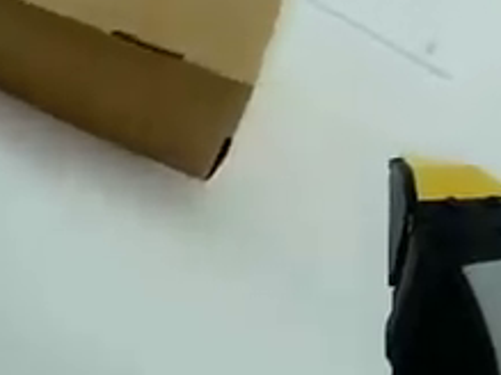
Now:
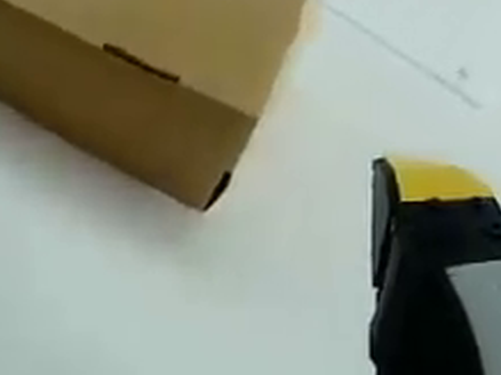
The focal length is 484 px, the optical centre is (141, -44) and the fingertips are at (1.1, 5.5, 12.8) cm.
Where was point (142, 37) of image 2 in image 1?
[141, 24]
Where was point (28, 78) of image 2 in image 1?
[33, 69]
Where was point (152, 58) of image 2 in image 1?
[156, 39]
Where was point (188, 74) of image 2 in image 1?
[190, 51]
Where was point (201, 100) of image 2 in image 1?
[202, 74]
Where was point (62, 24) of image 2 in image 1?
[71, 14]
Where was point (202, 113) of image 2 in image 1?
[200, 88]
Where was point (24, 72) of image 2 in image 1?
[29, 63]
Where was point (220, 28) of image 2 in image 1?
[211, 13]
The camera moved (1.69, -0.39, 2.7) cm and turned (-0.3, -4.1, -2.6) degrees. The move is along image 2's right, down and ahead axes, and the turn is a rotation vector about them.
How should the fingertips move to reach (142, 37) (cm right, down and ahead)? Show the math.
In image 1: (141, 24)
Lens distortion: small
With the camera's turn undone = (141, 24) rotated by (0.3, 4.1, 2.6) degrees = (173, 22)
Disparity in x = 173 - 142 = 31 px
Pixels from centre = 173 - 141 = 32 px
Depth = (focal length * move right - pixels from centre * move ahead) / disparity = (484 * 1.69 - 32 * 2.7) / 31 = (817.96 - 86.4) / 31 = 731.56 / 31 = 23.6 cm
Right of the camera = (x - centre x) * depth / focal length = (142 - 141) * 23.6 / 484 = 0.0 cm
Down from the camera = (y - centre y) * depth / focal length = (37 - (-44)) * 23.6 / 484 = 3.9 cm
From the fingertips = (right, down, depth) - fingertips = (0.0, 3.9, 23.6) - (1.1, 5.5, 12.8) = (-1.1, -1.6, 10.8) cm
Between the fingers? no
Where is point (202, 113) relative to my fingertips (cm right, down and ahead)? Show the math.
In image 1: (200, 88)
Lens distortion: small
With the camera's turn undone = (200, 88) rotated by (0.3, 4.1, 2.6) degrees = (229, 90)
Disparity in x = 229 - 202 = 27 px
Pixels from centre = 229 - 141 = 88 px
Depth = (focal length * move right - pixels from centre * move ahead) / disparity = (484 * 1.69 - 88 * 2.7) / 27 = (817.96 - 237.6) / 27 = 580.36 / 27 = 21.5 cm
Right of the camera ~ 2.8 cm
Down from the camera ~ 7.3 cm
From the fingertips = (right, down, depth) - fingertips = (2.8, 7.3, 21.5) - (1.1, 5.5, 12.8) = (1.7, 1.8, 8.7) cm
Between the fingers? no
